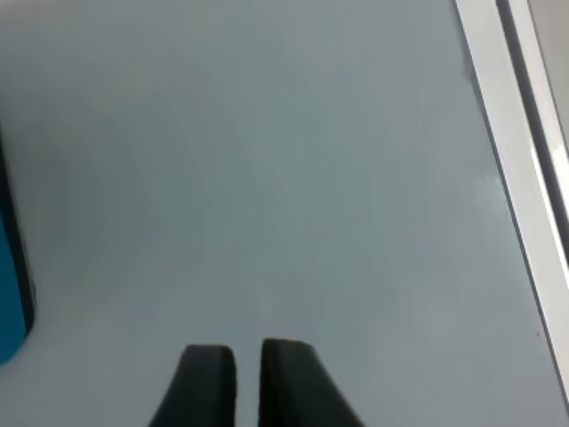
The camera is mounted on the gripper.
(1) How far is the spot at pixel column 504, row 259 from where the picture was taken?
1) 64.2 cm 2) 39.5 cm 3) 24.3 cm 4) 104.2 cm
Solution: 3
(2) Estimate the distance that separates the spot at pixel column 242, row 2 and the spot at pixel column 504, row 259.
1) 17.0 cm 2) 9.5 cm
Solution: 2
(3) How far into the scene is the spot at pixel column 242, row 2, counting from the camera?
1) 35.3 cm 2) 14.9 cm 3) 22.9 cm 4) 54.3 cm
Solution: 3
(4) I need to know which of the spot at pixel column 321, row 420 and the spot at pixel column 321, row 9 is farther from the camera.
1) the spot at pixel column 321, row 420 2) the spot at pixel column 321, row 9
Solution: 2
(5) the spot at pixel column 208, row 399 further than 20 cm from cam
1) No 2) Yes
Solution: 1
